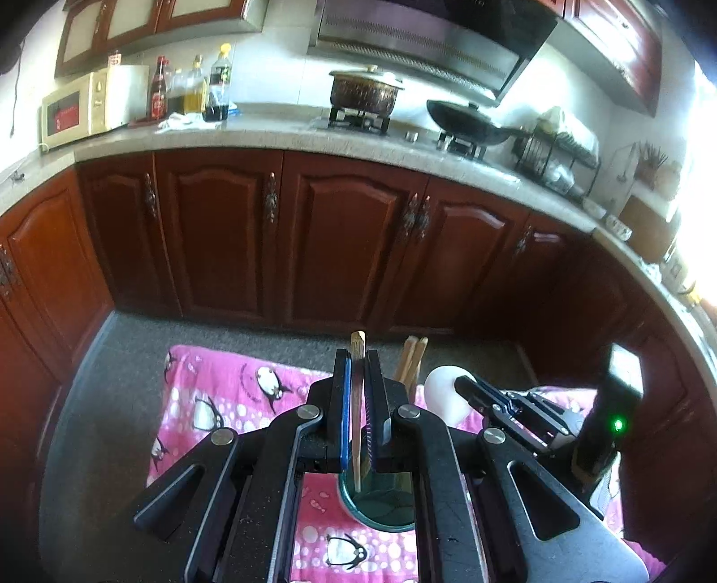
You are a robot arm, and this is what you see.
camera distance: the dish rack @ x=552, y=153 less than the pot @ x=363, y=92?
no
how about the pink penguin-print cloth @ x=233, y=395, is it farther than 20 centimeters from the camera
yes
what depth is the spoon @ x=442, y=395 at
22.0 centimeters
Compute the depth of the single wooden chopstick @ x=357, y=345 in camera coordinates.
13.0 centimeters
